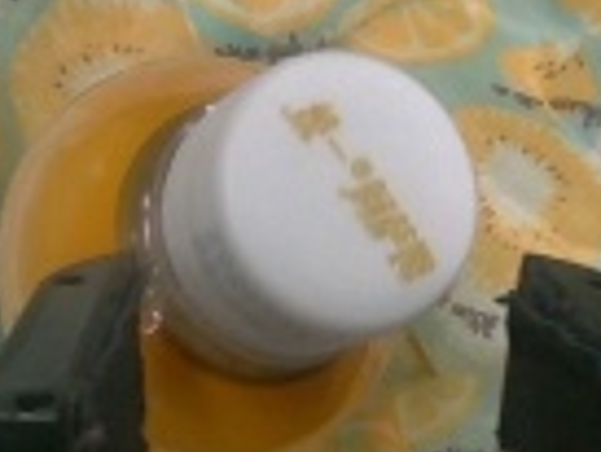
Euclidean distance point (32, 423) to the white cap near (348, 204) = 3.9cm
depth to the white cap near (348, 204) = 9.4cm
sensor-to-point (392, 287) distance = 9.4cm
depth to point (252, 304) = 9.4cm
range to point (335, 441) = 19.2cm
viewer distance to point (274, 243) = 9.2cm
